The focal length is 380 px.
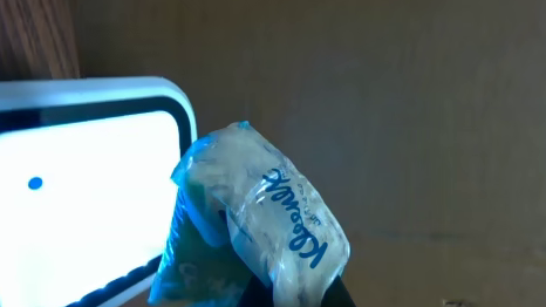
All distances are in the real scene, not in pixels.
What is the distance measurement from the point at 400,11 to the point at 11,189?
0.608 feet

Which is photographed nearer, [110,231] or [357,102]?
[110,231]

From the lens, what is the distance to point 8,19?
189 mm

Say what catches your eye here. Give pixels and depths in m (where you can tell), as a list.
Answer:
- barcode scanner (66, 212): 0.132 m
- small clear-and-blue Kleenex tissue pack (263, 222)

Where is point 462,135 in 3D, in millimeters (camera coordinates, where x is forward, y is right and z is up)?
(202, 105, 10)

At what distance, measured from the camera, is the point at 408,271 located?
8.99 inches

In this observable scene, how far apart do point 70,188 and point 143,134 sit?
33 millimetres

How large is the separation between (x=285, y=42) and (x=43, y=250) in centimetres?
15.2

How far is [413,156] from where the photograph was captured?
211 millimetres

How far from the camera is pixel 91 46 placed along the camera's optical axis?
0.781ft

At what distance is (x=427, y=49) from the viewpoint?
197mm

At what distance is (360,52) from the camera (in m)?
0.206

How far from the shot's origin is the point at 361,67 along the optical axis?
0.208 meters

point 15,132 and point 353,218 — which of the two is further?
point 353,218

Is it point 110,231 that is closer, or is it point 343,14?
point 110,231

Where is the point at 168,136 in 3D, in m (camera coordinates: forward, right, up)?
(0.163, -0.043, 0.007)

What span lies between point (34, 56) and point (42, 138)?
10.3cm

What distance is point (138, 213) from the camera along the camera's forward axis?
6.17 inches
